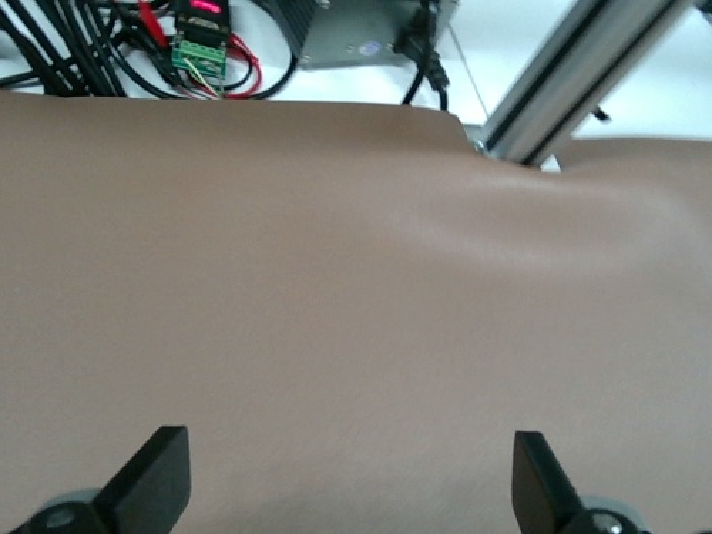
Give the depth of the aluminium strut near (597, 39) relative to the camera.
28.8 centimeters
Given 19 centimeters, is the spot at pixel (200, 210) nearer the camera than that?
no
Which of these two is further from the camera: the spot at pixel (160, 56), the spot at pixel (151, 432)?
the spot at pixel (160, 56)
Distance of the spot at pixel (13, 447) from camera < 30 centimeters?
yes
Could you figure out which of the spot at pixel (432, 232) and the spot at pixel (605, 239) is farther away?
the spot at pixel (605, 239)
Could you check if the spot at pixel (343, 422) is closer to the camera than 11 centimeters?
no
